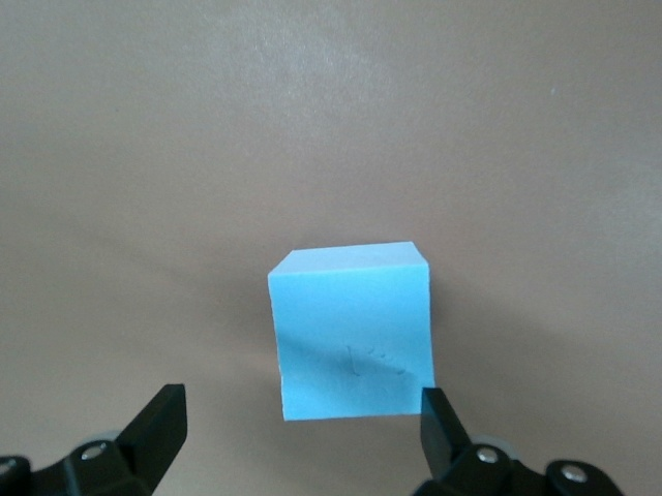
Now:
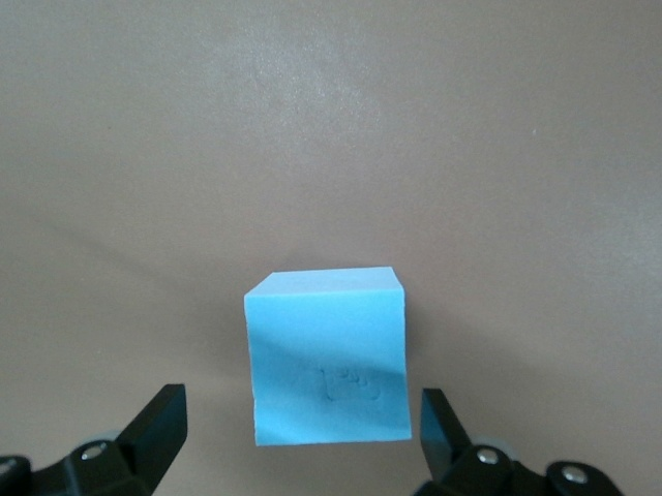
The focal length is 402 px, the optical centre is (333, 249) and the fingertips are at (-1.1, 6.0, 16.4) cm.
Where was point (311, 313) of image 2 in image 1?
[334, 290]
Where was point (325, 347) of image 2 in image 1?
[350, 323]
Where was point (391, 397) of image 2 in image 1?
[416, 371]
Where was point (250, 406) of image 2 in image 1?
[277, 382]
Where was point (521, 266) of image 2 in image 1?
[541, 231]
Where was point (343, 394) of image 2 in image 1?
[369, 369]
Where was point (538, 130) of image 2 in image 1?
[557, 89]
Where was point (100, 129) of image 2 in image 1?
[108, 112]
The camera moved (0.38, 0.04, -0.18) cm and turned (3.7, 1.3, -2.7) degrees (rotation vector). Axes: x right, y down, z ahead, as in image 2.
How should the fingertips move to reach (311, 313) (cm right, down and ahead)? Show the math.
Same point in image 1: (334, 290)
Lens distortion: small
Corrected for the turn = (334, 290) rotated by (-3.7, -1.3, 2.7) degrees = (322, 316)
Disparity in x = 322 - 311 = 11 px
Pixels from centre = 322 - 333 = -11 px
Depth = (focal length * move right - pixels from centre * move ahead) / disparity = (402 * 0.38 - (-11) * (-0.18)) / 11 = (152.76 - 1.98) / 11 = 150.78 / 11 = 13.7 cm
Right of the camera = (x - centre x) * depth / focal length = (311 - 333) * 13.7 / 402 = -0.7 cm
Down from the camera = (y - centre y) * depth / focal length = (313 - 249) * 13.7 / 402 = 2.2 cm
Offset = (right, down, depth) - fingertips = (-0.7, 2.2, 13.7) - (-1.1, 6.0, 16.4) = (0.4, -3.8, -2.7) cm
Between the fingers? no
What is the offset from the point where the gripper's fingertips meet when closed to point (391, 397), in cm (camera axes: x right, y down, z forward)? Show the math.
Same point in image 1: (416, 371)
Lens distortion: small
Corrected for the turn = (416, 371) rotated by (-3.7, -1.3, 2.7) degrees = (402, 403)
Disparity in x = 402 - 391 = 11 px
Pixels from centre = 402 - 333 = 69 px
Depth = (focal length * move right - pixels from centre * move ahead) / disparity = (402 * 0.38 - 69 * (-0.18)) / 11 = (152.76 - (-12.42)) / 11 = 165.18 / 11 = 15.0 cm
Right of the camera = (x - centre x) * depth / focal length = (391 - 333) * 15.0 / 402 = 2.2 cm
Down from the camera = (y - centre y) * depth / focal length = (397 - 249) * 15.0 / 402 = 5.5 cm
Offset = (right, down, depth) - fingertips = (2.2, 5.5, 15.0) - (-1.1, 6.0, 16.4) = (3.3, -0.5, -1.4) cm
Between the fingers? maybe
